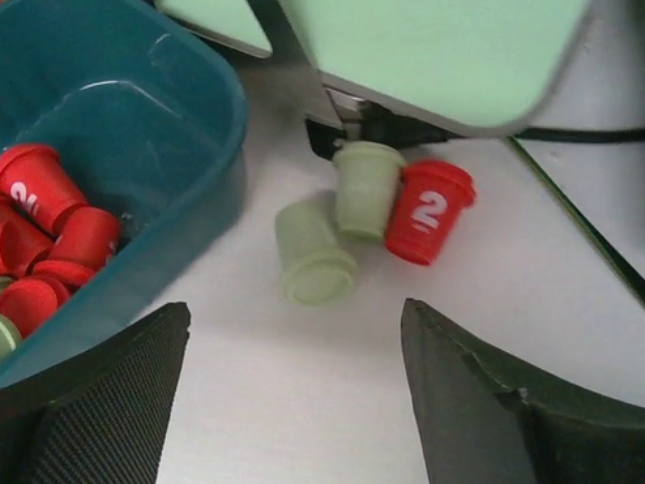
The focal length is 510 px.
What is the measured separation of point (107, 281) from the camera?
187 millimetres

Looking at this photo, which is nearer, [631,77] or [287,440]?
[287,440]

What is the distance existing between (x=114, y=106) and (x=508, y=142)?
0.222m

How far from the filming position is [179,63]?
25.0cm

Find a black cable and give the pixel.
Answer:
[603,260]

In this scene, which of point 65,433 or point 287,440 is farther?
point 287,440

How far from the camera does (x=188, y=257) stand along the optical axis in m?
0.241

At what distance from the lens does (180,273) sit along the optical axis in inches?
9.68

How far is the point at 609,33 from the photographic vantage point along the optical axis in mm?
304

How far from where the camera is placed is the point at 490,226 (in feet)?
0.843

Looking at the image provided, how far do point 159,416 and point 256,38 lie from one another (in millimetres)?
185

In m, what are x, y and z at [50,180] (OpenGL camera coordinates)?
(-0.136, 0.031, -0.249)

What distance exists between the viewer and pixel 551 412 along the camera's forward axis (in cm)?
6.9

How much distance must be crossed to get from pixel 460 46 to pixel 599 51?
0.141 m

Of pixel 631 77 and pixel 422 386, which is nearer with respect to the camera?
pixel 422 386

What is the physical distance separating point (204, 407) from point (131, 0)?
19.7cm

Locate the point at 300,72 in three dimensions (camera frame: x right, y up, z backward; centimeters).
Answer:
(-1.0, 8.0, -24.5)

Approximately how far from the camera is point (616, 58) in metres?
0.296
